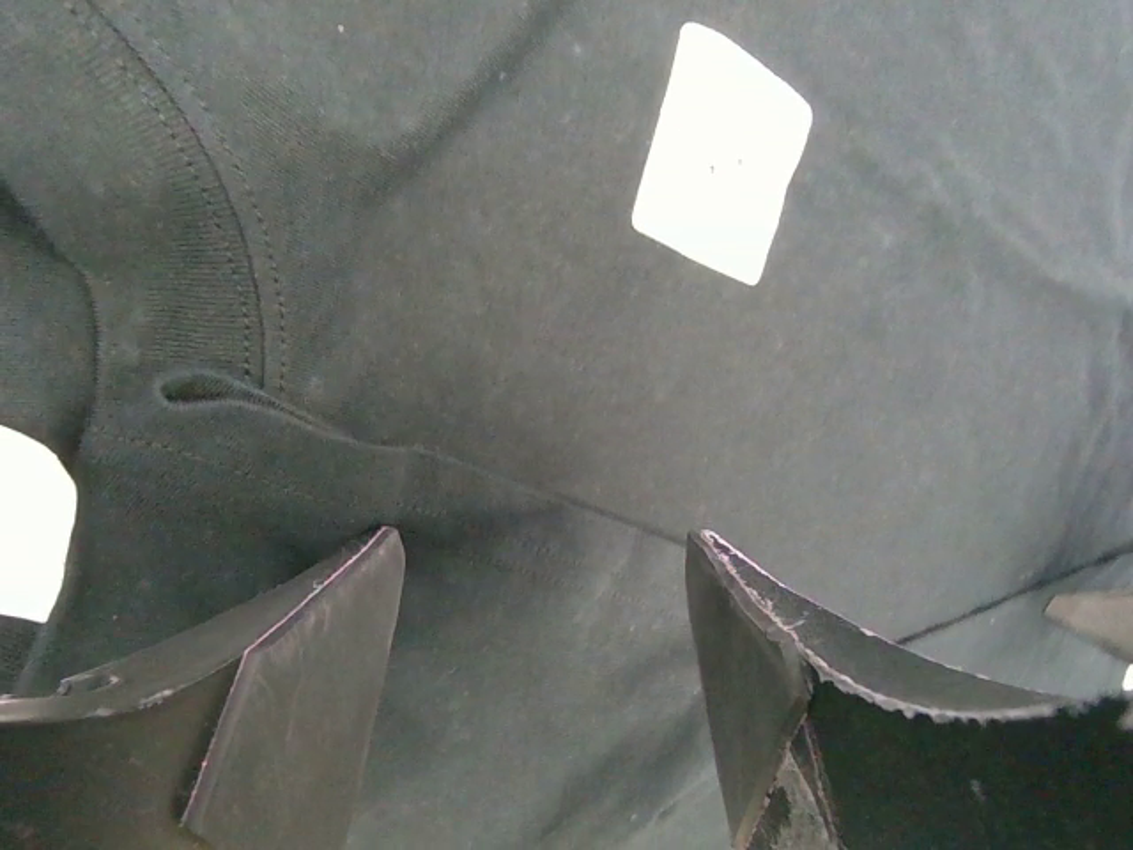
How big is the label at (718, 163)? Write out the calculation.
True span: about 5.2 cm
Edge pixels: (689, 258), (752, 57)
Span in the image = sqrt((752 - 689)^2 + (258 - 57)^2) = 211 px
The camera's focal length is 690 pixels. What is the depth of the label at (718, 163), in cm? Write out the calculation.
Depth = focal length * true span / span in the image = 690 * 5.2 / 211 = 17.0 cm
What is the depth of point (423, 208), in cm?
13.4
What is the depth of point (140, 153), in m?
0.11
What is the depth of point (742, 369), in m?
0.20
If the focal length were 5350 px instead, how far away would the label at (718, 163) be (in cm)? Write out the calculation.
Depth = focal length * true span / span in the image = 5350 * 5.2 / 211 = 131.8 cm
